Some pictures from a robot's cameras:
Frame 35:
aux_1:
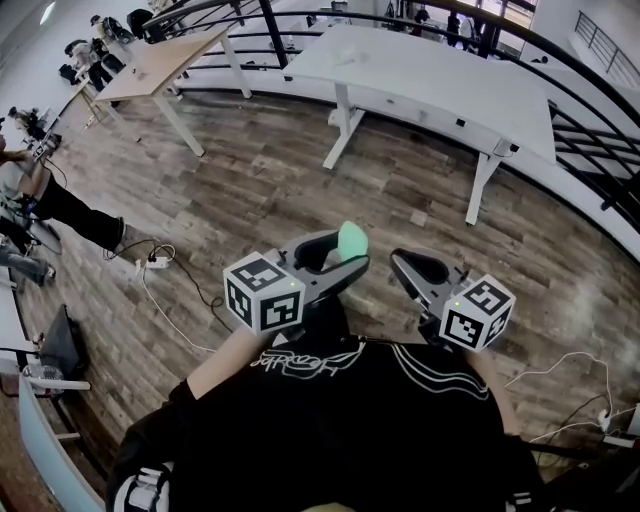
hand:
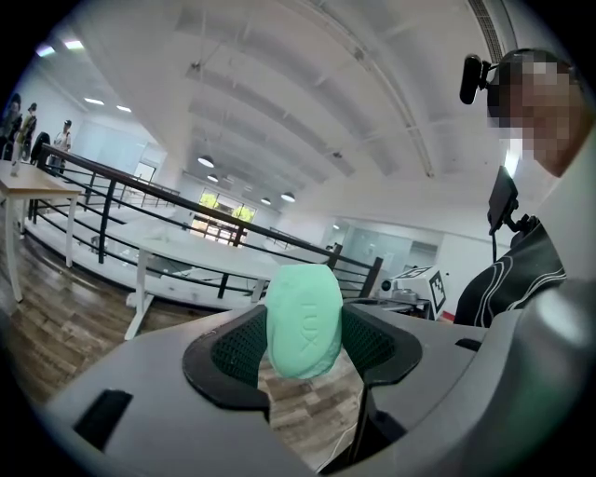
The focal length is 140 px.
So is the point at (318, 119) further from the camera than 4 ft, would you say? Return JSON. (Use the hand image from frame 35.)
{"estimate": true}
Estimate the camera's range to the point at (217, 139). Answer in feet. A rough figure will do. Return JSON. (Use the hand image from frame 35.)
{"estimate_ft": 14}
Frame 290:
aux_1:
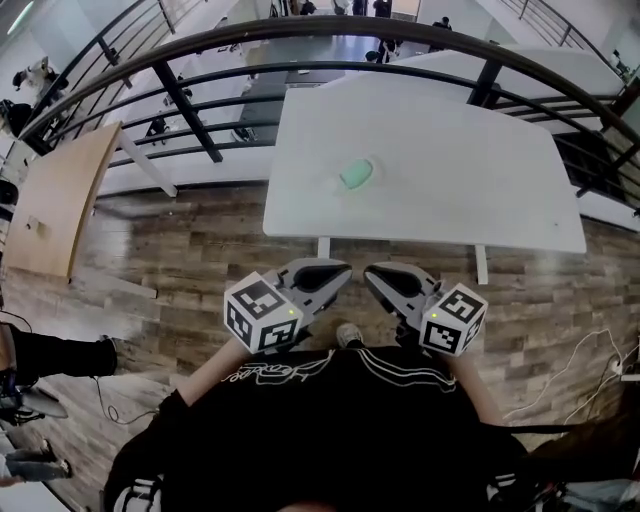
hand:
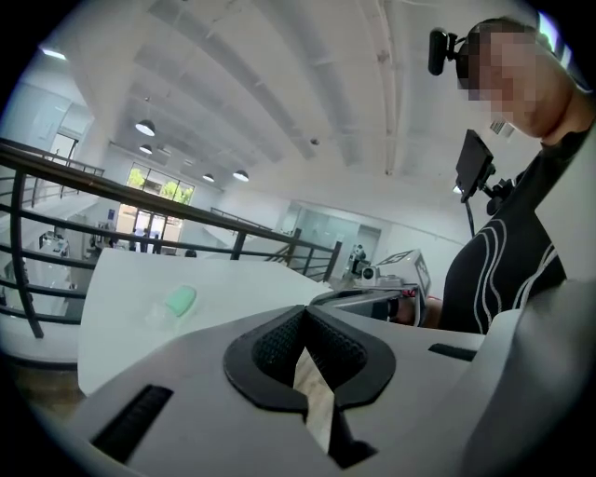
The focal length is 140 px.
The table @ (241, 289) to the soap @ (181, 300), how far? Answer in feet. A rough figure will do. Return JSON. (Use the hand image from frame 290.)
{"estimate_ft": 1}
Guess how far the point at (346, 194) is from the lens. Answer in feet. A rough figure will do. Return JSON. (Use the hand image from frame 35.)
{"estimate_ft": 14}
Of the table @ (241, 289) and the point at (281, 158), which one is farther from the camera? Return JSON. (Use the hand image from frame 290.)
{"estimate": "point at (281, 158)"}
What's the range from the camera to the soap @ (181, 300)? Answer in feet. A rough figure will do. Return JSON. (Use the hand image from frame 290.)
{"estimate_ft": 1}
